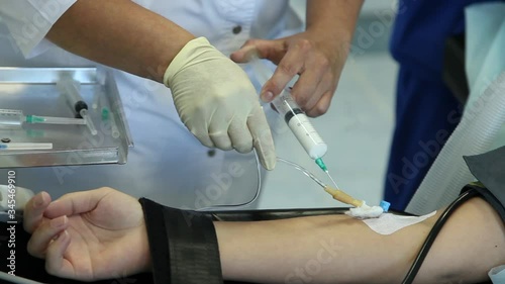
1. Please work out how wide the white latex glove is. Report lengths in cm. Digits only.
10
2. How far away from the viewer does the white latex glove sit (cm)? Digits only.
137
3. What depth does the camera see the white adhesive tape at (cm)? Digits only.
138
